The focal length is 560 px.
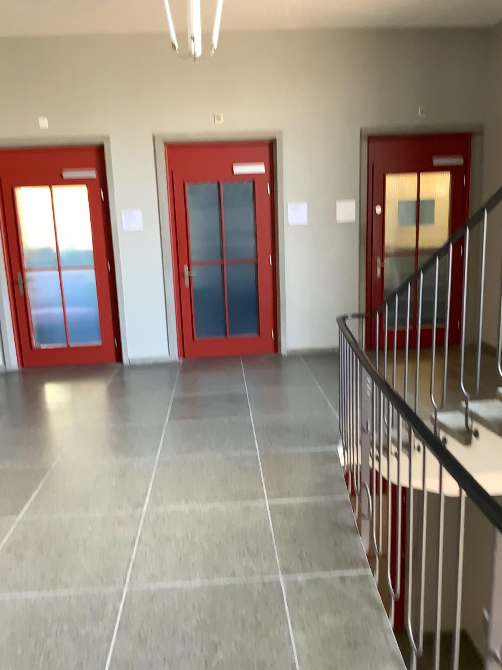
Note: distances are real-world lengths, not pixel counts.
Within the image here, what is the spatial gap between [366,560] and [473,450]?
2.54 feet

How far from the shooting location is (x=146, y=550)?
2742mm

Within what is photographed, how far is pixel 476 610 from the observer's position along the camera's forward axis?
144 cm

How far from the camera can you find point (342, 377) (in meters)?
3.67

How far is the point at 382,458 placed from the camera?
92.0 inches

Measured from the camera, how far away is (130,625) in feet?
7.35

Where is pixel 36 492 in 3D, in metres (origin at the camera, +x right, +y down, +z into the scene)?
(-1.28, 0.94, 3.35)

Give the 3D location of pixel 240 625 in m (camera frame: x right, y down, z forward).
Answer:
(-0.04, 1.15, 2.22)

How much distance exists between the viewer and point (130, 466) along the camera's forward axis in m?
3.68

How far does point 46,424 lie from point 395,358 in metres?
2.80

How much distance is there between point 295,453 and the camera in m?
3.84

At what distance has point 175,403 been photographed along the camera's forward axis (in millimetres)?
4941

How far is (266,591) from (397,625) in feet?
1.83

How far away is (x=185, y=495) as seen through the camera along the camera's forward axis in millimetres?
3279

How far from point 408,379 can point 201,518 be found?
1430mm

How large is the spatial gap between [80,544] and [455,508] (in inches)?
77.6

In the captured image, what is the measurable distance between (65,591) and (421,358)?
216 cm

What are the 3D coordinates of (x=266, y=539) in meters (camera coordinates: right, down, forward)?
(0.08, 1.03, 2.81)
